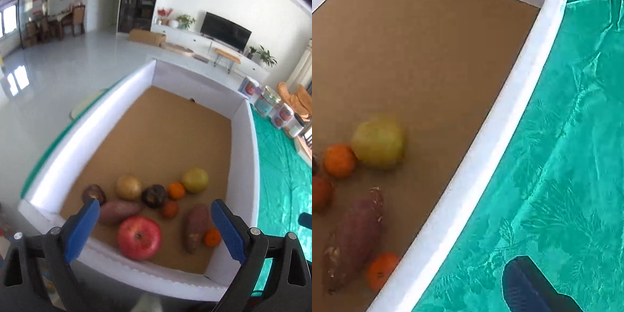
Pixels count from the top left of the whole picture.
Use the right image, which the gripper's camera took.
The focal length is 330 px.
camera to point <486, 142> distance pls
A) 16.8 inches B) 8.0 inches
B
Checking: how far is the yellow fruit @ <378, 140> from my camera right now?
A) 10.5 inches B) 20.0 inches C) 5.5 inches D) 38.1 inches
A
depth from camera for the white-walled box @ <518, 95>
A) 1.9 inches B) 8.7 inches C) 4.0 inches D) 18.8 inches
B
